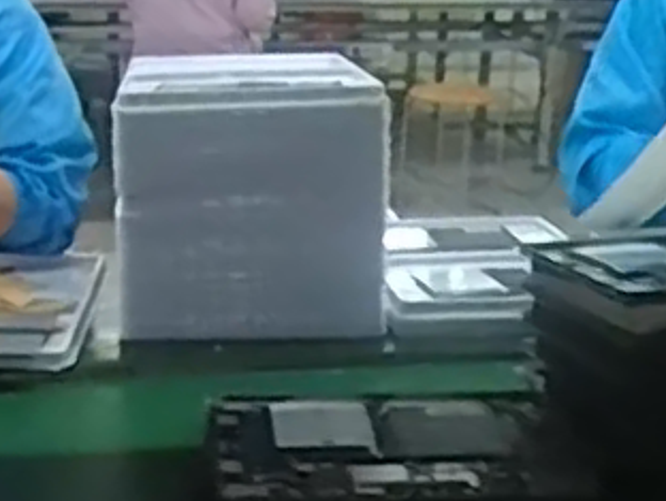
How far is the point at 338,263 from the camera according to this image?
1073mm

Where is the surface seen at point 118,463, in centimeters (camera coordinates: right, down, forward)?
(-15.1, 15.0, 83.7)

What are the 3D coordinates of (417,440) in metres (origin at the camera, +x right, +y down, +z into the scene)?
(0.059, 0.134, 0.859)

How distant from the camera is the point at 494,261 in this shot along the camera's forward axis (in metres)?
1.239

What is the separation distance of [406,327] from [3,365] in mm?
354

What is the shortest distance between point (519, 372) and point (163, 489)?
319 mm

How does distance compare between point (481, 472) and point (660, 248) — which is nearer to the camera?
point (481, 472)

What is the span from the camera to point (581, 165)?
1.525 meters

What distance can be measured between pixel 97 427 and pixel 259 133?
28.5cm

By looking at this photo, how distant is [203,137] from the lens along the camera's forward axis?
1019 mm

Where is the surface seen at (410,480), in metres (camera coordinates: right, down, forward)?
(0.050, 0.151, 0.799)

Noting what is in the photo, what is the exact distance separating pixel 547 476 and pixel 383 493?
0.110m

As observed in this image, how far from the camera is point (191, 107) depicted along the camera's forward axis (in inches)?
39.52

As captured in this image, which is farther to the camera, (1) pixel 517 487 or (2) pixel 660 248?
(2) pixel 660 248

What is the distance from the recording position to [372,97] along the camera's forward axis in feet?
3.454

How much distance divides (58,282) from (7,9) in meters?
0.297

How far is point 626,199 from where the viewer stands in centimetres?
134.9

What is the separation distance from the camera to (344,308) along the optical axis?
1.080 m

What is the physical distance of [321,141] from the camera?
1.042m

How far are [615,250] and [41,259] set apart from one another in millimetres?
612
